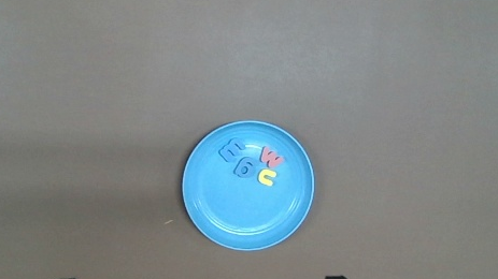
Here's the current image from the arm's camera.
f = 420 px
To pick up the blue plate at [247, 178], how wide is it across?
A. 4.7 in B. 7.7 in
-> B.
